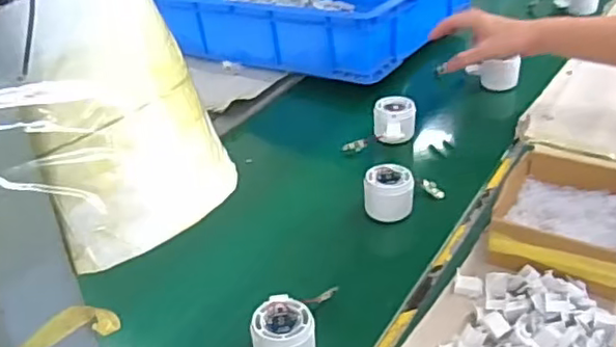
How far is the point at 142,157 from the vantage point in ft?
0.690

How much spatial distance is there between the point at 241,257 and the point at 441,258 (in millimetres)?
229

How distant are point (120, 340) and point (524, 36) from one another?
27.75 inches

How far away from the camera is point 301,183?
861mm

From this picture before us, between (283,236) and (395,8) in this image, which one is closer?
(283,236)

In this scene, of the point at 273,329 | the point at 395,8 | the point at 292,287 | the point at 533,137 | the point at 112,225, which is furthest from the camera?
the point at 395,8

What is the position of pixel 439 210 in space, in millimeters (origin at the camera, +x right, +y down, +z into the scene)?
(165, 47, 814)

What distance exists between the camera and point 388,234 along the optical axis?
78.9 centimetres

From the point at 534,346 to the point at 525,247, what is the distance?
14.3 cm

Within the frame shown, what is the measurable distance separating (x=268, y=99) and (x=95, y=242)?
0.901 meters

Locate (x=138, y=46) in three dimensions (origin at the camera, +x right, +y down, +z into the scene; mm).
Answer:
(-58, -43, 218)

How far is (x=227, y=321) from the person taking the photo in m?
0.679

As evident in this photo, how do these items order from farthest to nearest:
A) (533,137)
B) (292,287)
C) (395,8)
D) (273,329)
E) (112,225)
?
(395,8), (533,137), (292,287), (273,329), (112,225)

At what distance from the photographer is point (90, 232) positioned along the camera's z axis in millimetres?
212

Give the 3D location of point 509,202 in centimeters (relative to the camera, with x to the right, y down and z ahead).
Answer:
(23.7, 3.4, 76.1)

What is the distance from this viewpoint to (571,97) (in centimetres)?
104.2

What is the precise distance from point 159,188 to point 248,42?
100.1 cm

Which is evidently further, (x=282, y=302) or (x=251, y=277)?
(x=251, y=277)

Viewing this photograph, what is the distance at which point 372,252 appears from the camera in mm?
767

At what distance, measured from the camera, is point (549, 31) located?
37.31 inches

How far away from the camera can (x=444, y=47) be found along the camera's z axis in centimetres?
118.0

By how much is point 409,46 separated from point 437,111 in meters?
0.129

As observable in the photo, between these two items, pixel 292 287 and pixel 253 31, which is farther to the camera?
pixel 253 31
